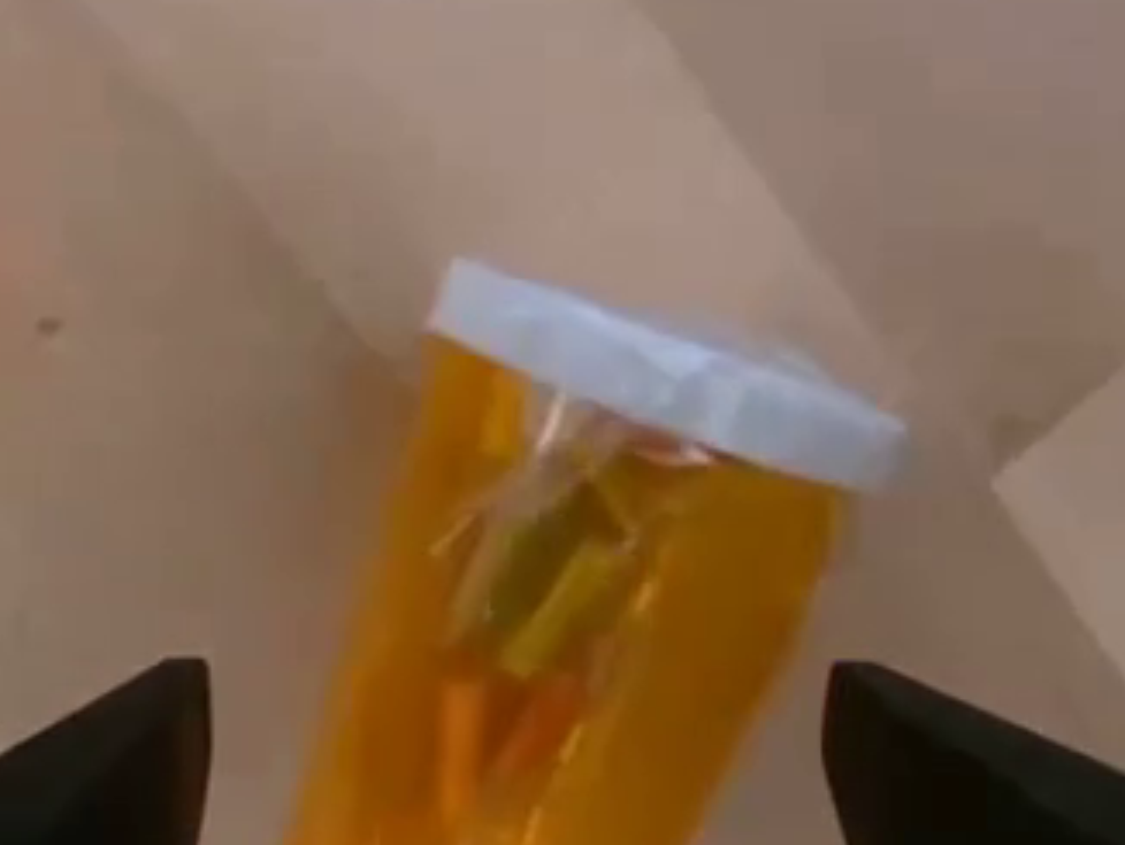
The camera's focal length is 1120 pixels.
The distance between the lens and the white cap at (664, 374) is 4 inches.
